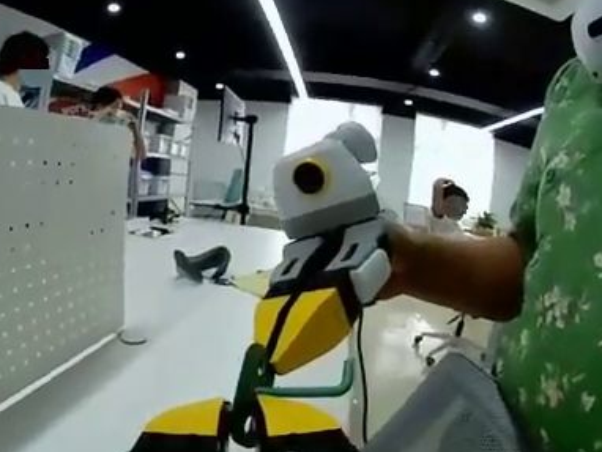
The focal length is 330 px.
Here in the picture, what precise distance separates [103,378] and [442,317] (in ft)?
11.16

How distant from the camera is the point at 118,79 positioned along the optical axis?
11.614 feet

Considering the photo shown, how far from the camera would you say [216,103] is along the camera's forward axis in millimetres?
5573

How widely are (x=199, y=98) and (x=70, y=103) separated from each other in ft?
10.10

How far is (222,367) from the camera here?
0.50 metres

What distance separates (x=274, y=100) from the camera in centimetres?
584.3

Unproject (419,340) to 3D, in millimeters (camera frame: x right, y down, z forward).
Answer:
(1013, 913, 2516)

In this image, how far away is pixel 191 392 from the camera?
1.354 feet

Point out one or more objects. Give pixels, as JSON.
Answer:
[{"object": "green wire hook", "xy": [303, 389]}]

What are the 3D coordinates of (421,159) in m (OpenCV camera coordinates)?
(2.194, -1.177, 5.650)

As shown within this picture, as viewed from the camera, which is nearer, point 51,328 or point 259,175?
point 51,328

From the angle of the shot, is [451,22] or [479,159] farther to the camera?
[479,159]

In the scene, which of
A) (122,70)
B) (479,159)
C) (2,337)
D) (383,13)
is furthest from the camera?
(479,159)

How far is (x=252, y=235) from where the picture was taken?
1.76m

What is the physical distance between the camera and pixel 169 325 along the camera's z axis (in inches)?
23.81

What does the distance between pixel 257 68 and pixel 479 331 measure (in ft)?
15.71

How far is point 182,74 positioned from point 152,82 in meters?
0.72

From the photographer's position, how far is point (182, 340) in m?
0.55
